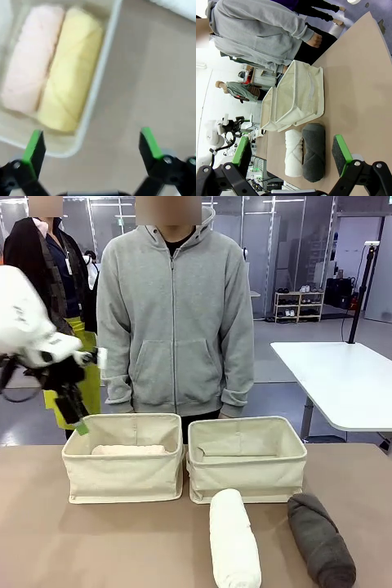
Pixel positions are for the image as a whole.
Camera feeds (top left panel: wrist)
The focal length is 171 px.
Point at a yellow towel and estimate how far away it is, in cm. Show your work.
Location: (71, 73)
Edges: (54, 129), (89, 13)
Apparent span = sqrt((89 - 54)^2 + (129 - 13)^2) = 121 px
Physical span: about 22.0 cm
Distance = focal length * physical span / apparent span = 171 * 22.0 / 121 = 31.1 cm
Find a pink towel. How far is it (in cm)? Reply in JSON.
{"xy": [31, 59], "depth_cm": 30.3}
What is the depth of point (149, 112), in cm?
37.5
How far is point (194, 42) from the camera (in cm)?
38.6
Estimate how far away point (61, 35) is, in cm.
30.8
